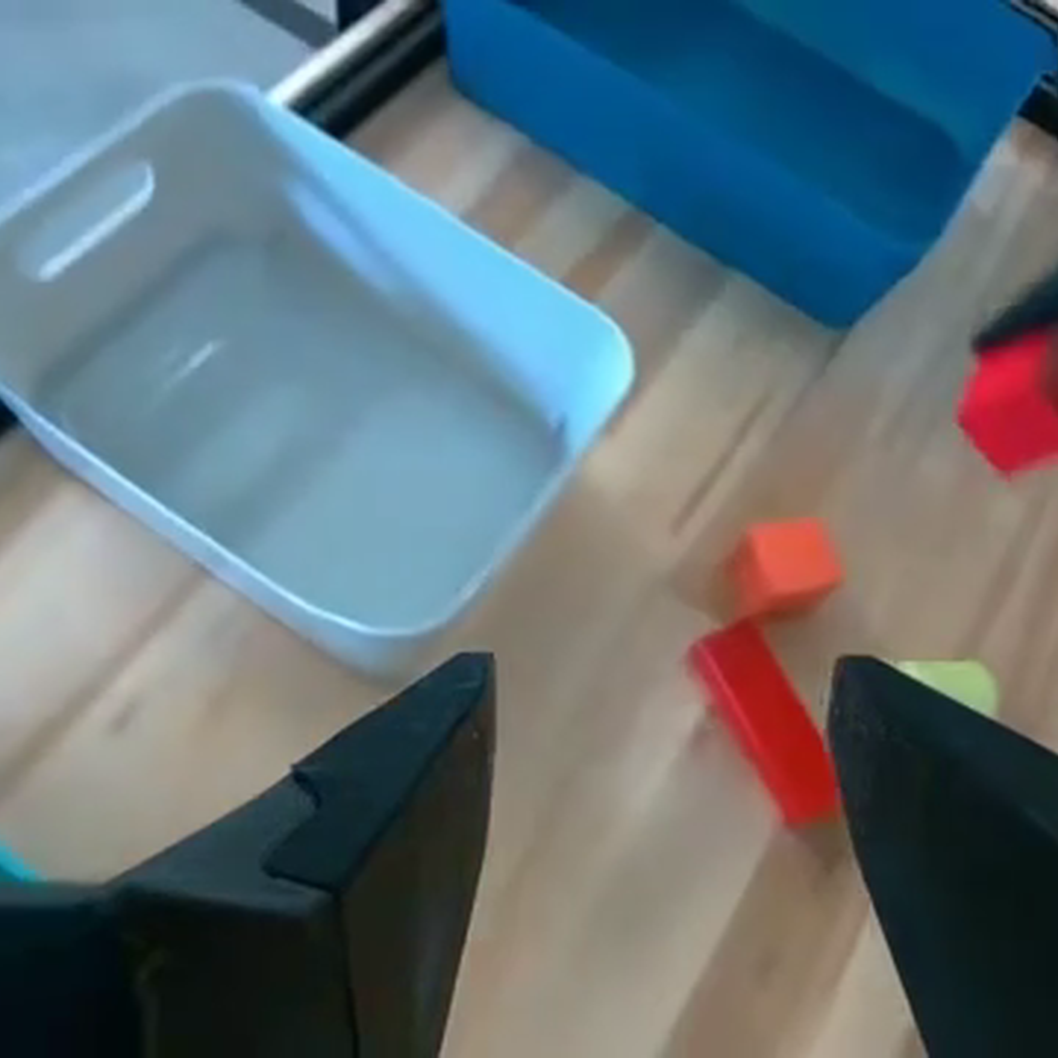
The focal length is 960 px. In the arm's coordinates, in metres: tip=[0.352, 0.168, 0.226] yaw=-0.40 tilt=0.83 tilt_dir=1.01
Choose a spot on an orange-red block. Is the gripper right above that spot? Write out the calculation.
Orange-red block: at (786, 562)
Spot straight below the gripper: (511, 909)
Gap right in the image ≈ 0.096 m
Gap up in the image ≈ 0.121 m
Image right, in the arm's axes = (cos(yaw), sin(yaw)) = (cos(-0.40), sin(-0.40)) = (0.921, -0.389)
Image up, in the arm's axes = (-sin(yaw), cos(yaw)) = (0.389, 0.921)
Move = gap right · image right + gap up · image up = 0.096 · (0.921, -0.389) + 0.121 · (0.389, 0.921) = (0.135, 0.074) m
Goal = tip + move = (0.352, 0.168) + (0.135, 0.074) = (0.487, 0.242) m
Distance to move = √(0.135² + 0.074²) = 0.154 m
Lined up (within 0.02 m)? 0.154 ≥ 0.02, so no
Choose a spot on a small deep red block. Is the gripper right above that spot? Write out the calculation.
Small deep red block: at (736, 662)
Spot straight below the gripper: (511, 909)
Gap right in the image ≈ 0.079 m
Gap up in the image ≈ 0.087 m
Image right, in the arm's axes = (cos(yaw), sin(yaw)) = (cos(-0.40), sin(-0.40)) = (0.921, -0.389)
Image up, in the arm's axes = (-sin(yaw), cos(yaw)) = (0.389, 0.921)
Move = gap right · image right + gap up · image up = 0.079 · (0.921, -0.389) + 0.087 · (0.389, 0.921) = (0.107, 0.049) m
Goal = tip + move = (0.352, 0.168) + (0.107, 0.049) = (0.459, 0.217) m
Distance to move = √(0.107² + 0.049²) = 0.118 m
Lined up (within 0.02 m)? 0.118 ≥ 0.02, so no
